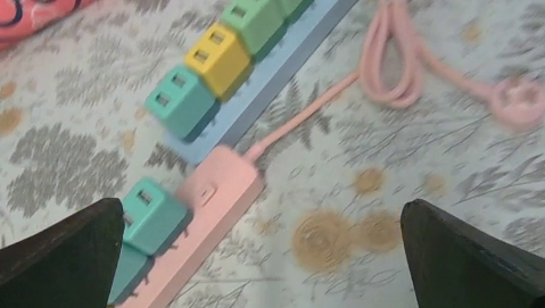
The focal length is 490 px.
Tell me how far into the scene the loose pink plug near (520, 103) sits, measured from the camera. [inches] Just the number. 13.4
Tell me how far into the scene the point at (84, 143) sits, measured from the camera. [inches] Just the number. 17.4
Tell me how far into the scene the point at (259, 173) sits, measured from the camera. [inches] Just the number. 15.2
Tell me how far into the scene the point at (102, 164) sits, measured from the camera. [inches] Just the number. 16.8
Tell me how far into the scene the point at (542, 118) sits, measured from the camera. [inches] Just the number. 13.6
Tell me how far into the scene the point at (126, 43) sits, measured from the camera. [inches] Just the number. 18.9
